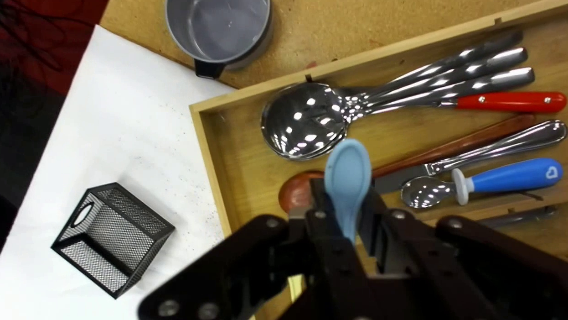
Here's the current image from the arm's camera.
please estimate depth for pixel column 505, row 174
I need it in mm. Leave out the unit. 281
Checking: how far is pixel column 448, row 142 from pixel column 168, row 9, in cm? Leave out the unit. 33.6
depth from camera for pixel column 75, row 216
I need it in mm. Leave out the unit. 423
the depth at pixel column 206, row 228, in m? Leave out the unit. 0.453
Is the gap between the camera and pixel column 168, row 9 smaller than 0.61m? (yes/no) yes
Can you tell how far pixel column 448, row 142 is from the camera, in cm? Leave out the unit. 29.5
